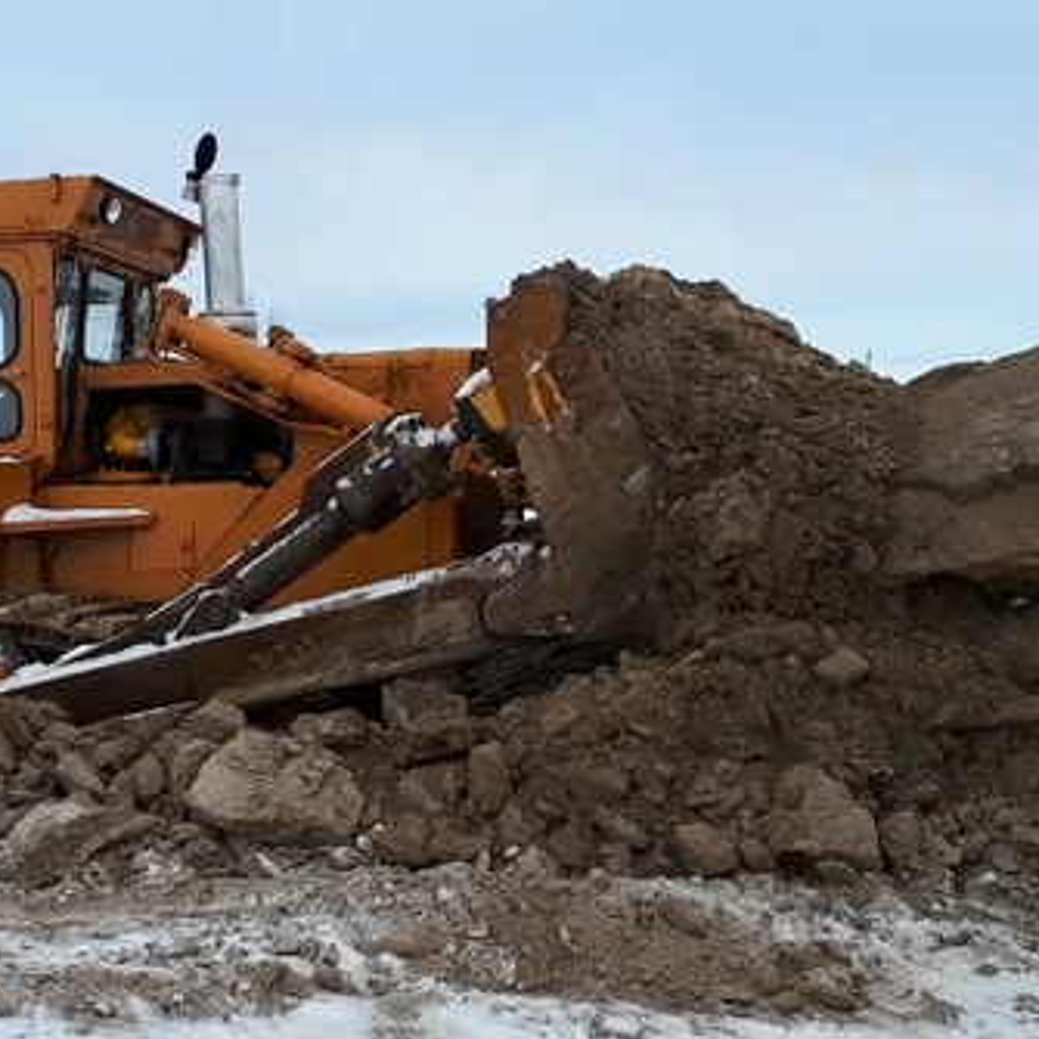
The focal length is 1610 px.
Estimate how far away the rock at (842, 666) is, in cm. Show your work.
Edge pixels: (814, 667), (870, 667)
Real size: about 17.1 cm
Size in pixels = 870 - 814 = 56 px
Distance from the camera = focal length * real size / size in pixels = 1610 * 17.1 / 56 = 491.6 cm
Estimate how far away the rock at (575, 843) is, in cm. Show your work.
Edge pixels: (575, 816), (575, 869)
Real size: about 15.8 cm
Size in pixels = 869 - 816 = 53 px
Distance from the camera = focal length * real size / size in pixels = 1610 * 15.8 / 53 = 480.0 cm
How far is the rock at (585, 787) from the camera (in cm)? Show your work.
Edge pixels: (549, 773), (629, 780)
Real size: about 24.5 cm
Size in pixels = sqrt((629 - 549)^2 + (780 - 773)^2) = 80 px
Distance from the camera = focal length * real size / size in pixels = 1610 * 24.5 / 80 = 493.1 cm
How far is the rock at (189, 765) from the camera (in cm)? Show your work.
Edge pixels: (207, 739), (170, 790)
Real size: about 20.6 cm
Size in pixels = sqrt((207 - 170)^2 + (790 - 739)^2) = 63 px
Distance from the camera = focal length * real size / size in pixels = 1610 * 20.6 / 63 = 526.4 cm
